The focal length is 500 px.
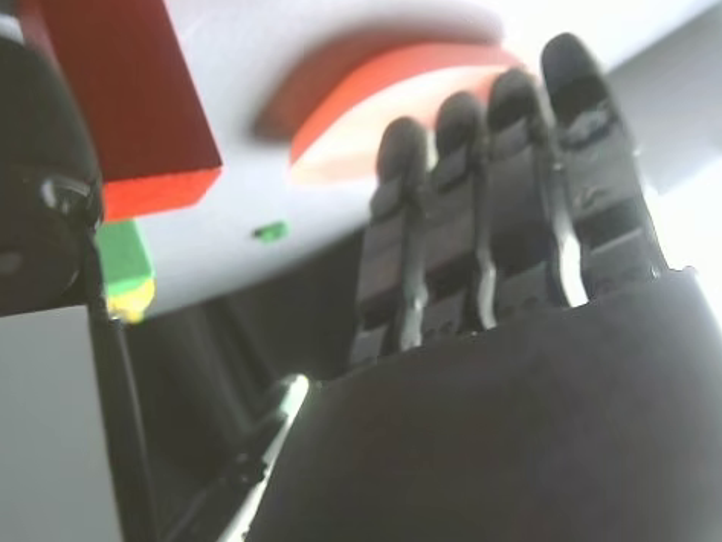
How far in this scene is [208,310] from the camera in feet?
3.247

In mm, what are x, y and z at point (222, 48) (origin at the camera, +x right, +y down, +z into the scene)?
(-50, -82, 191)

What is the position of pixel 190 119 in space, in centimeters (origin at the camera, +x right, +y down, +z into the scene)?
(-4.2, -3.8, 13.1)

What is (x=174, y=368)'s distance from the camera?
91.7cm

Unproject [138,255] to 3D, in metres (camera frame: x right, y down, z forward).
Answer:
(-0.095, -0.007, 0.235)

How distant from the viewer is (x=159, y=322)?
950 mm

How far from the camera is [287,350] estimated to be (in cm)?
98.8

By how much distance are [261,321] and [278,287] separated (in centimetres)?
8.0

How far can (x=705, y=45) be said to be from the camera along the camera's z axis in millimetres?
345

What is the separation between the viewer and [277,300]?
1039 mm

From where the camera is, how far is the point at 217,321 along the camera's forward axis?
38.82 inches

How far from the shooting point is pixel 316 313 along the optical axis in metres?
1.033

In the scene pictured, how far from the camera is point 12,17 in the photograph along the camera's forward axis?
0.478 feet
